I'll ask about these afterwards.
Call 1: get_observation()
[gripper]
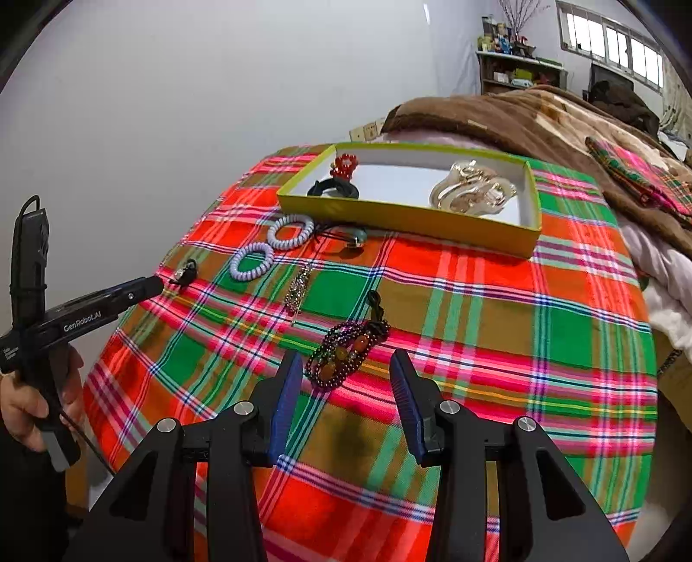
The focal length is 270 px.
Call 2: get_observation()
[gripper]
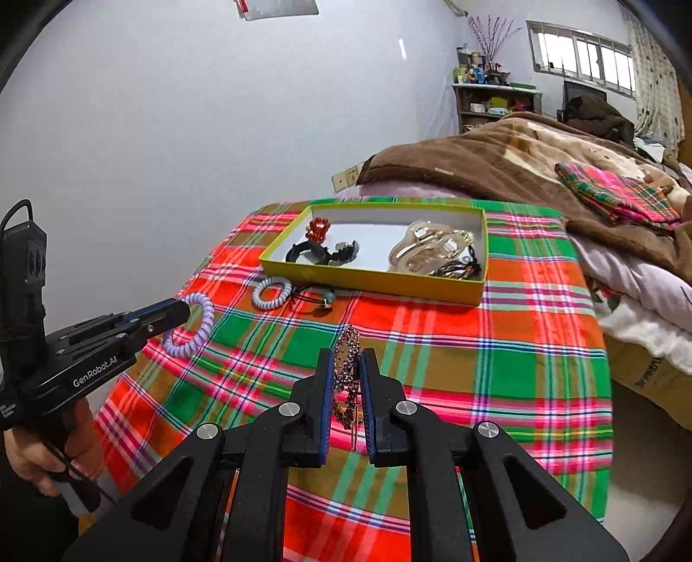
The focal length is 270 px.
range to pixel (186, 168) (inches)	29.2
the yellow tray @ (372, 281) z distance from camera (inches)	11.0
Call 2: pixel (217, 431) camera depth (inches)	2.4
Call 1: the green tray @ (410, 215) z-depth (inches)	8.9
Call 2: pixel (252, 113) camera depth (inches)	32.3
